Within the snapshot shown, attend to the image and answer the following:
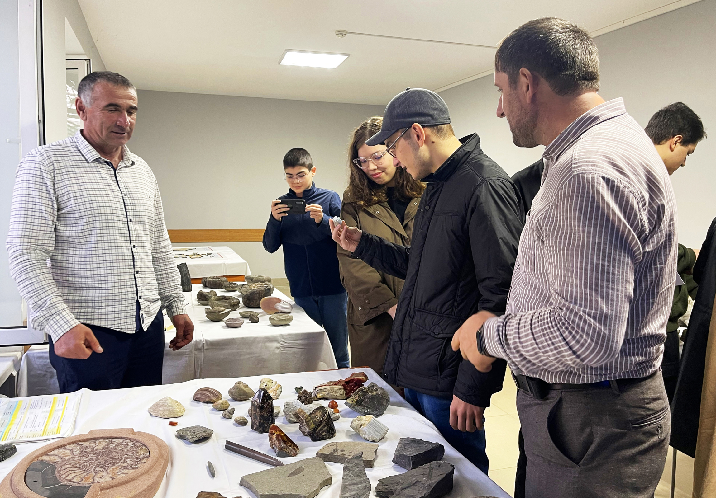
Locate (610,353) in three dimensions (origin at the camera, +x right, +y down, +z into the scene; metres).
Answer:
(0.45, 0.18, 0.88)

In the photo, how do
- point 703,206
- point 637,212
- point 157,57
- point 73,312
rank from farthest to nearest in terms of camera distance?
point 157,57
point 703,206
point 73,312
point 637,212

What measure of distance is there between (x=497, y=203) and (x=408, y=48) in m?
4.43

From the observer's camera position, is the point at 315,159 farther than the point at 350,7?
Yes

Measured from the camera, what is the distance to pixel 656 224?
92 cm

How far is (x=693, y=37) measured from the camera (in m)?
3.84

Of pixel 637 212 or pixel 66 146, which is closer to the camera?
pixel 637 212

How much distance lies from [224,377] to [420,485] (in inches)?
58.4

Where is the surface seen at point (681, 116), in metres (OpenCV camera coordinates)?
(1.45, -0.60, 2.23)

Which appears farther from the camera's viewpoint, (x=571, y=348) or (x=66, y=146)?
(x=66, y=146)

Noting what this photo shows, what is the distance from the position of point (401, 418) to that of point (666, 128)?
1.88m

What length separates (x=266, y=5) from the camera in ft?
13.5

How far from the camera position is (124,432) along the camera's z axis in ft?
4.17

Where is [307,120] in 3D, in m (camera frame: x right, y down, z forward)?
(-0.87, -2.20, 8.50)

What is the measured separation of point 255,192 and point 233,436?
7233mm

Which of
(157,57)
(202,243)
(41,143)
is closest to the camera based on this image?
(41,143)

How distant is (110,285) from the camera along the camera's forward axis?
174cm

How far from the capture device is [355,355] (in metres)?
2.33

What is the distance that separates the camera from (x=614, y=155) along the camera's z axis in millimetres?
899

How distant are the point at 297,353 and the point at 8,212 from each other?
4.67 ft

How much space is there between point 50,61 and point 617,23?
444 centimetres

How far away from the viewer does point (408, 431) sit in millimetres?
1371

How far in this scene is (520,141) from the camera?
3.69 ft
